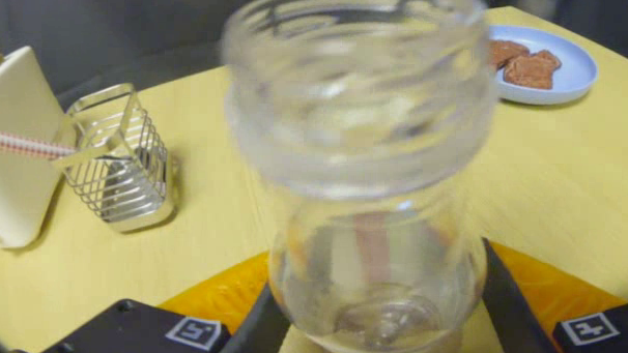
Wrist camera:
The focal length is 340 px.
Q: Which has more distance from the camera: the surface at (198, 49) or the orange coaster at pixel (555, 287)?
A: The surface at (198, 49) is farther.
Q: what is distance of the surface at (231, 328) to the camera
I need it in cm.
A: Approximately 9.5 cm.
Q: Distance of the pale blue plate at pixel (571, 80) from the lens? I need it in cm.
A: The depth is 30.9 cm.
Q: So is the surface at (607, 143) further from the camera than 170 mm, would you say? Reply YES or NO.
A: YES
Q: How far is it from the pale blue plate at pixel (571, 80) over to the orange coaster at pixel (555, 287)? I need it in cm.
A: About 36.4 cm apart.
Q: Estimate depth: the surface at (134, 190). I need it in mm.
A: Somewhere near 245 mm.
